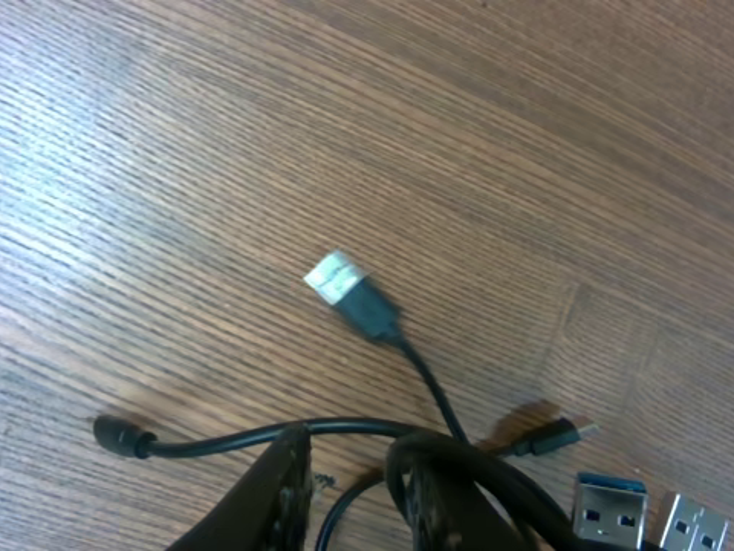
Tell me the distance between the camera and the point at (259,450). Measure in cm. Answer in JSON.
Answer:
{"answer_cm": 15}
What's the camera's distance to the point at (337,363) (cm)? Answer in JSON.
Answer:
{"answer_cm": 16}
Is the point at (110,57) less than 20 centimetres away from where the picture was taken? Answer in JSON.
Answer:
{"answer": true}
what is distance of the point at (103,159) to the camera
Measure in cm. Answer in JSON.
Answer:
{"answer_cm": 15}
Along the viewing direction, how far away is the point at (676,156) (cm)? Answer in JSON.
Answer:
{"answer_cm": 19}
